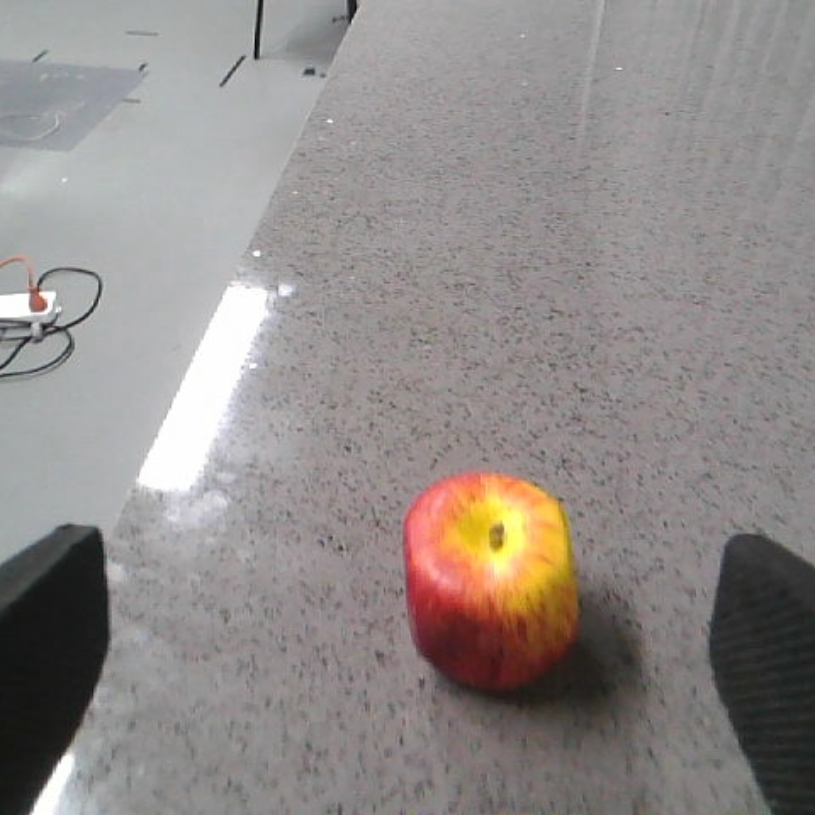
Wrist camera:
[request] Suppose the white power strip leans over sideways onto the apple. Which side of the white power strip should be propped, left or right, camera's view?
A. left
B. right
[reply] B
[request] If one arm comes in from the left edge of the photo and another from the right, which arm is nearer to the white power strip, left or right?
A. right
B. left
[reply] B
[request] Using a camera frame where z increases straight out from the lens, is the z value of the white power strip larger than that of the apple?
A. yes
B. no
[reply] A
